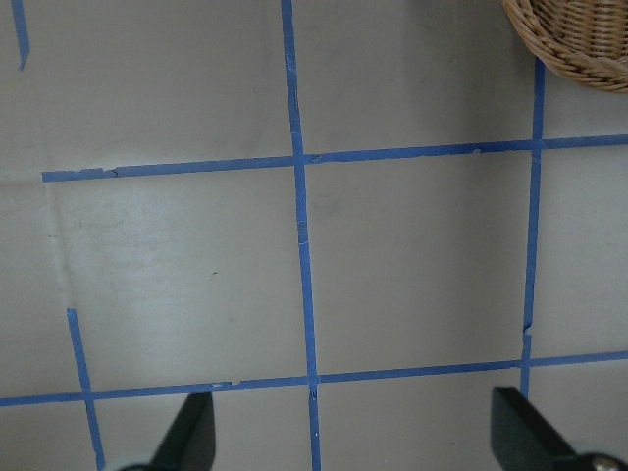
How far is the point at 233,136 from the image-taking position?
0.438m

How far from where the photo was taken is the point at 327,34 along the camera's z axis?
1.377ft

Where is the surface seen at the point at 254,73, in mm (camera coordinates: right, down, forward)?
(-57, -151, 425)

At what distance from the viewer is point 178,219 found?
17.89 inches

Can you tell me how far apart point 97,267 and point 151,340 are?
0.094 metres

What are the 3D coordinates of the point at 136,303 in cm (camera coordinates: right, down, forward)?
(-18.6, 7.1, 47.4)

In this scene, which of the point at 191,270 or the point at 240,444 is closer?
the point at 191,270

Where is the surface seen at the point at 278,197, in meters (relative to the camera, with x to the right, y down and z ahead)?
(-0.038, -0.038, 0.453)

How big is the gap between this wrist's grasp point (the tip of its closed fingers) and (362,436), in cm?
40.0

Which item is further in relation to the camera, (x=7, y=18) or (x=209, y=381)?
(x=209, y=381)

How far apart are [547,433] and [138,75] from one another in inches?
16.86

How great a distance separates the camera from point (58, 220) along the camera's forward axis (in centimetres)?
45.1

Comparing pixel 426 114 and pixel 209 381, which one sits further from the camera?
pixel 209 381

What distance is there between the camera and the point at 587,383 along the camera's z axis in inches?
20.25

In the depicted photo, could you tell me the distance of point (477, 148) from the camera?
1.473 feet

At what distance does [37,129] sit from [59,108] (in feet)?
0.096

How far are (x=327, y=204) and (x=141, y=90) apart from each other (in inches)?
8.06

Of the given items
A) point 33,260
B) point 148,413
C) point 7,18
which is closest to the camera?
point 7,18

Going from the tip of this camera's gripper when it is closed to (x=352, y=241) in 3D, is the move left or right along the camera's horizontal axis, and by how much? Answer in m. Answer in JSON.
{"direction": "right", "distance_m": 0.026}

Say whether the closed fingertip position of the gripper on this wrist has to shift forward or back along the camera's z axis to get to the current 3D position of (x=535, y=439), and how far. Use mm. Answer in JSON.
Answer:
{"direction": "back", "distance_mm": 45}

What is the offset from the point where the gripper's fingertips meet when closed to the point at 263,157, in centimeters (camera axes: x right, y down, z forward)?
(-6.3, -13.3, 28.3)

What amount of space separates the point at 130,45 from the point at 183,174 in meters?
0.124

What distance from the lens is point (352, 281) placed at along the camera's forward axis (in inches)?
18.74

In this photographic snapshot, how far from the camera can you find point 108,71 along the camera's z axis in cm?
42.0

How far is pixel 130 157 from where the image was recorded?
0.439 metres

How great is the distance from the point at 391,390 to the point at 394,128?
0.283 m

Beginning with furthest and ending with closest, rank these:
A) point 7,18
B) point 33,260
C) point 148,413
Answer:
point 148,413 → point 33,260 → point 7,18
